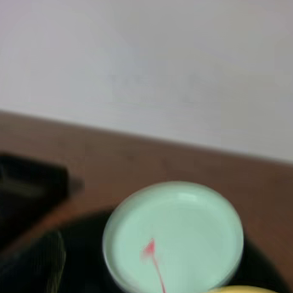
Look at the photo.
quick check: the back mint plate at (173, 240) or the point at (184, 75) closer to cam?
The back mint plate at (173, 240)
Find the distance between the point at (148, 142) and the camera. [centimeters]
67.0 cm
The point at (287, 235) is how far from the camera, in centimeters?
38.5 cm
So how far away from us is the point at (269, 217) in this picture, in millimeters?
423 mm
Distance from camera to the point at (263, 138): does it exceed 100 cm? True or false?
False
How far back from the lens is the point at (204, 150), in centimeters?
63.5 cm
